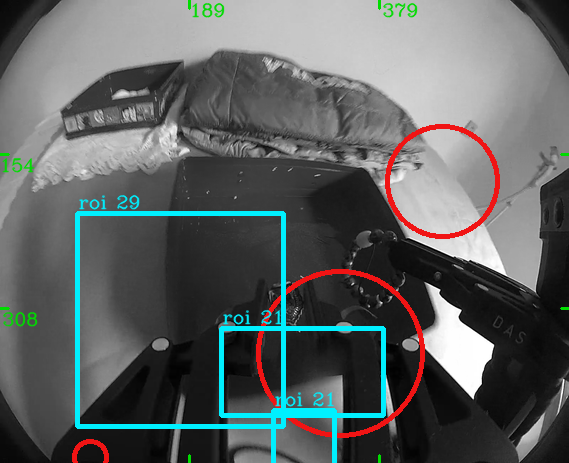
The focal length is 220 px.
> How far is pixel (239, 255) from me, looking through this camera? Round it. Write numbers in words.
twenty-four centimetres
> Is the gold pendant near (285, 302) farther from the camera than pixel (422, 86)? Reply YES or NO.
NO
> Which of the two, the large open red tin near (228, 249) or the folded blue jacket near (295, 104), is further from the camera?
the folded blue jacket
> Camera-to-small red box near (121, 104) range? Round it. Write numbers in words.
twenty-four centimetres
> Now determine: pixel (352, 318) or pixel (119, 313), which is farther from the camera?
pixel (352, 318)
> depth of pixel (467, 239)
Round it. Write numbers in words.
forty-one centimetres
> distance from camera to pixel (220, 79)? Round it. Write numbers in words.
twenty-seven centimetres
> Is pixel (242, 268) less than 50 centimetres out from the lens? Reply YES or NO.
YES
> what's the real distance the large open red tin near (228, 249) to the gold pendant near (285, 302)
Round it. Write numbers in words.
fourteen centimetres
